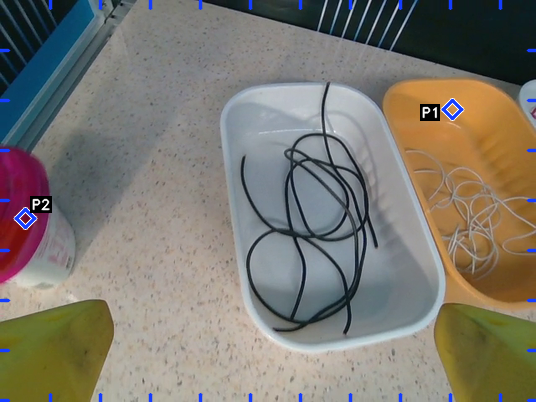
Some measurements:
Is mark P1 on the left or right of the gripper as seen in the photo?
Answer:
right
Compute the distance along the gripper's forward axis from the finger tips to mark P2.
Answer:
10.7 cm
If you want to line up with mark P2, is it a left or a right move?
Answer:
left
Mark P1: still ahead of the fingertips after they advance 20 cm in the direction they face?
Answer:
yes
